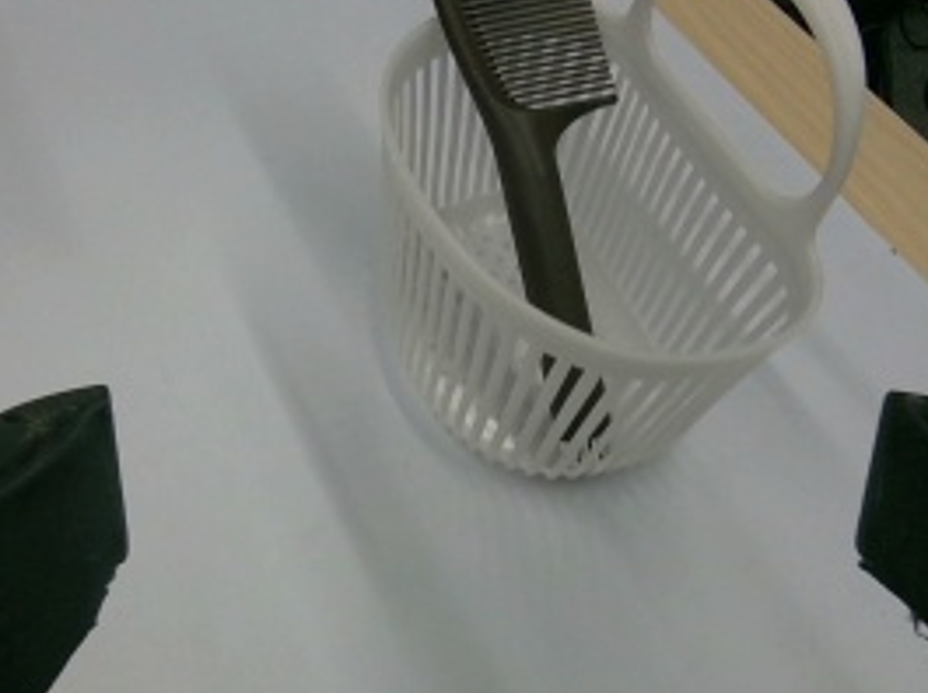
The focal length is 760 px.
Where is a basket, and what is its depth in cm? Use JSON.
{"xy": [565, 400], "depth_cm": 20.8}
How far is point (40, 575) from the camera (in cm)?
7.0
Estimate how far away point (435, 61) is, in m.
0.254
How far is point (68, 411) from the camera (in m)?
0.080
